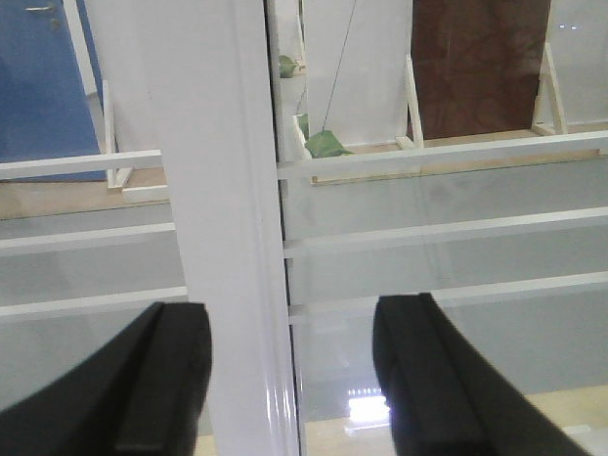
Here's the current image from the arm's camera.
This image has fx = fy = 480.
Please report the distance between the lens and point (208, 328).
11.1 centimetres.
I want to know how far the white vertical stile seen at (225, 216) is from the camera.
36.7 centimetres.
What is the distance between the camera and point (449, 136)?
38.6 centimetres.
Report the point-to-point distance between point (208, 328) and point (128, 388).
2.8 centimetres.
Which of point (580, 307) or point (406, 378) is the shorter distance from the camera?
Point (406, 378).
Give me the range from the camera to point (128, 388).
8.5 centimetres.
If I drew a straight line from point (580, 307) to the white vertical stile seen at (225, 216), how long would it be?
33.4 centimetres.
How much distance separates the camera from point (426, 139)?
38.4 centimetres.
